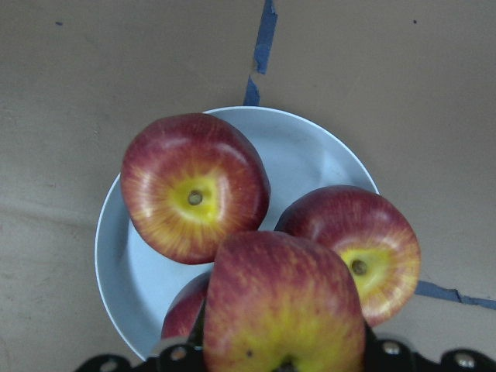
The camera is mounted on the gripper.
To get the tool pointing straight at the apple located at (195, 186), which way do I go and by how much? About 1.5 inches to the left and 2.3 inches up.
what's the forward distance to the apple located at (195, 186) from the fingertips along the approach axis 0.5 inches forward.
